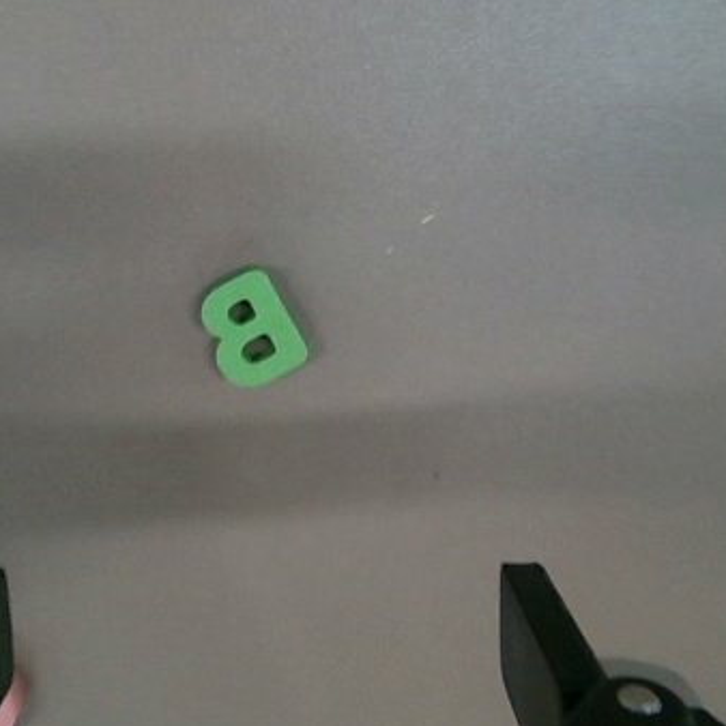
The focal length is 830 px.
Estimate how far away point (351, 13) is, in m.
0.227
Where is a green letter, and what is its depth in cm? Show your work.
Pixel: (245, 316)
Endpoints: (223, 285), (274, 377)
Size in pixels = sqrt((274 - 223)**2 + (377 - 285)**2) = 105 px
Physical size ~ 3.1 cm
Depth = focal length * physical size / size in pixels = 830 * 3.1 / 105 = 24.5 cm
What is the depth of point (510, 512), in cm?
25.9
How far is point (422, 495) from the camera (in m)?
0.257
